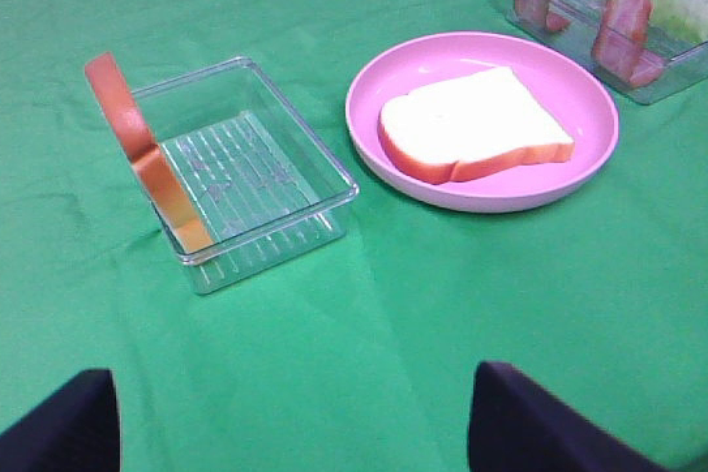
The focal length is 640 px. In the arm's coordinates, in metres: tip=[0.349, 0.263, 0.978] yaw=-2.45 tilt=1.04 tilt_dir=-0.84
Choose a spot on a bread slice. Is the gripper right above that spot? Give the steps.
Bread slice: at (477, 125)
Going straight down, the gripper lands: below the image
Offset right in the image: about 0.138 m
Offset up in the image: about 0.338 m
Image right, in the arm's axes = (cos(yaw), sin(yaw)) = (cos(-2.45), sin(-2.45)) = (-0.770, -0.638)
Image up, in the arm's axes = (-sin(yaw), cos(yaw)) = (0.638, -0.770)
Move = offset right * image right + offset up * image up = 0.138 * (-0.770, -0.638) + 0.338 * (0.638, -0.770) = (0.109, -0.348) m
Goal = tip + move = (0.349, 0.263) + (0.109, -0.348) = (0.458, -0.085) m
Distance to move = sqrt(0.109^2 + (-0.348)^2) = 0.365 m
Lined up (within 0.02 m)? 0.365 >= 0.02, so no
